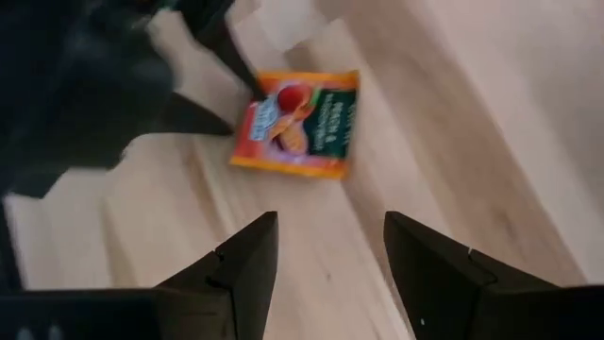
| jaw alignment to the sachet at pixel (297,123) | Left 1.6cm, then up 1.5cm. |
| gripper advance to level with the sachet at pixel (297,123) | 9.7cm. |
